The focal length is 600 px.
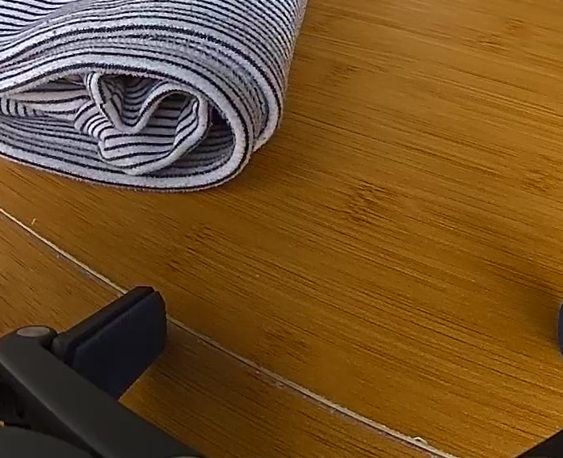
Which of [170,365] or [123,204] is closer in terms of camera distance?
[170,365]

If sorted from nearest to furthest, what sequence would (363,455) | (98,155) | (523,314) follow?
(363,455) < (523,314) < (98,155)

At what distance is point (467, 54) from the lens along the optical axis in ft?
0.825

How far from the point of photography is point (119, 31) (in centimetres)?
17.6

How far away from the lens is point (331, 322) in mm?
159

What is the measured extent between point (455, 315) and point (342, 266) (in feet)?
0.115

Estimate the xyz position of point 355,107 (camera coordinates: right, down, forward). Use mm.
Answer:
(28, -47, 227)

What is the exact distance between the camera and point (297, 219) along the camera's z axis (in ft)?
0.616

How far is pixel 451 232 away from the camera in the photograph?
7.01 inches

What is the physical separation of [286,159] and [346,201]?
30 mm

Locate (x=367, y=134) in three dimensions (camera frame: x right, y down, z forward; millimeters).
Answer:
(31, -34, 215)

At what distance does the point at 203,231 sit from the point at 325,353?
5.8 centimetres

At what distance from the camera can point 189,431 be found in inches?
5.51

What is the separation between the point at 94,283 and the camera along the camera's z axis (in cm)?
17.5

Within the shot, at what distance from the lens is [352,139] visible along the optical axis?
21.3 cm

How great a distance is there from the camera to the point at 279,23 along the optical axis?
0.657 feet

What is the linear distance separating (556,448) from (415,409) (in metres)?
0.080

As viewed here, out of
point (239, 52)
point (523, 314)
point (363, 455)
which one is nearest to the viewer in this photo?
point (363, 455)

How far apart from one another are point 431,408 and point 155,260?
0.298 feet

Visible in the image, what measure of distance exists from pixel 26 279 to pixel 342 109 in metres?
0.130

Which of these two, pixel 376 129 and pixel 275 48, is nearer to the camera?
pixel 275 48

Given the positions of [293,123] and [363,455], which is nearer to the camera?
[363,455]

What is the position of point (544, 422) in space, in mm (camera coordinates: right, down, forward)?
(61, 48, 131)
